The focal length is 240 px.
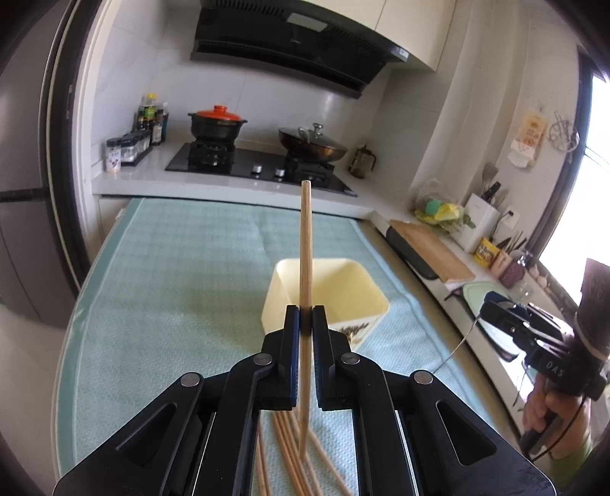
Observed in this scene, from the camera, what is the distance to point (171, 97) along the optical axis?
0.84 meters

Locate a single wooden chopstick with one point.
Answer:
(305, 244)

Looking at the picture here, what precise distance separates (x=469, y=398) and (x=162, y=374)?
60.6cm

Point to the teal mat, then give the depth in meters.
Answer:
(183, 267), 0.449 meters

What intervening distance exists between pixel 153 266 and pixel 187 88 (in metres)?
0.97

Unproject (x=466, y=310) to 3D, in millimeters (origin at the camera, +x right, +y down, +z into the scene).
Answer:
(434, 153, 505)

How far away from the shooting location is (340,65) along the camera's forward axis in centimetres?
85.9

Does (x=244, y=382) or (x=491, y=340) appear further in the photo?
(x=491, y=340)

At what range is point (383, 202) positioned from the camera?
1.03m

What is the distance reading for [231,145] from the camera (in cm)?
87.2

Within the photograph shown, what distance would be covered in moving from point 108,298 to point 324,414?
422 mm

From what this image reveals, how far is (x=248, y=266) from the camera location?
0.52 m

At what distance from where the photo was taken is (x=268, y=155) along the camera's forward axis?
112.1 centimetres

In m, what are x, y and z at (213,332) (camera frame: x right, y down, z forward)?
(-0.149, 0.133, 0.360)

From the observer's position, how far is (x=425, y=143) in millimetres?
895

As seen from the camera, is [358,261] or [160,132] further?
[160,132]

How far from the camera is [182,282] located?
41.7 centimetres

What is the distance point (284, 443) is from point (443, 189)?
116.1 centimetres

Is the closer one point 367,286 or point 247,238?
point 367,286

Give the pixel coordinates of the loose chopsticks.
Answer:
(294, 450)
